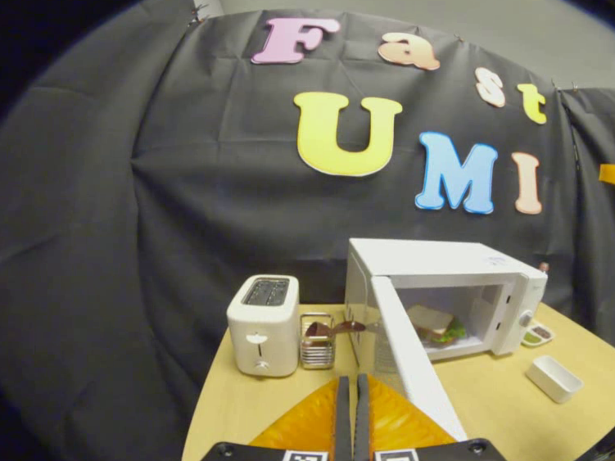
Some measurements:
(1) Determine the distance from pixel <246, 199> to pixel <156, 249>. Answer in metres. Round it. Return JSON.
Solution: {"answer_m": 0.35}
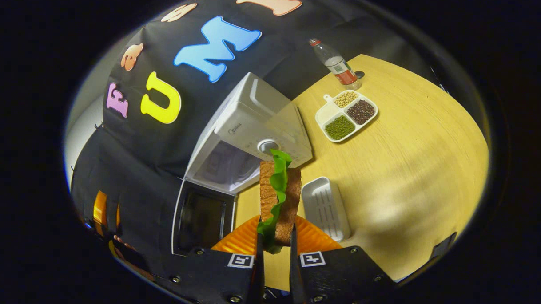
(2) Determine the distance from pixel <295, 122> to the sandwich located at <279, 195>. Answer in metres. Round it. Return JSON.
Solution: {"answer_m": 0.32}
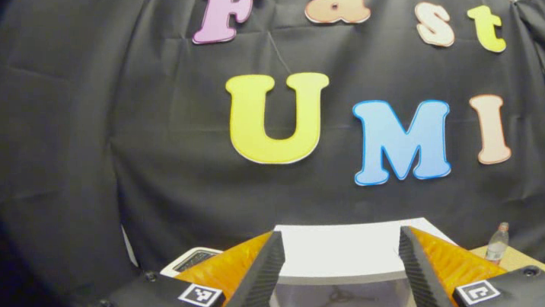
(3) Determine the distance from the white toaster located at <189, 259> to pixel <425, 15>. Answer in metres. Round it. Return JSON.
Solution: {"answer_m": 1.30}
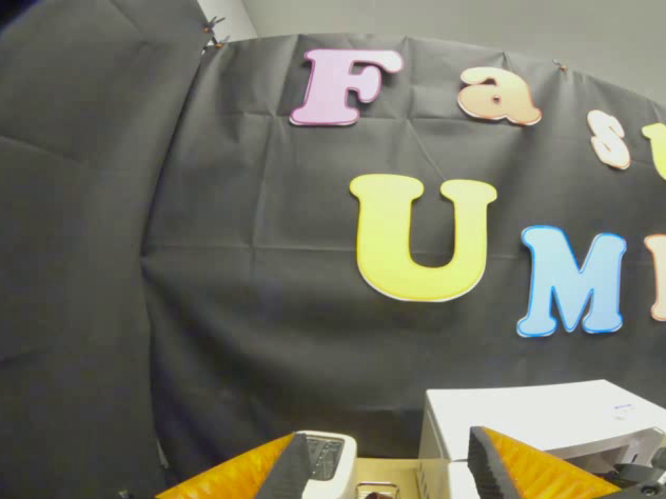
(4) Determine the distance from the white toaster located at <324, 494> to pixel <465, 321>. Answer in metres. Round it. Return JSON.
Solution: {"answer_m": 0.53}
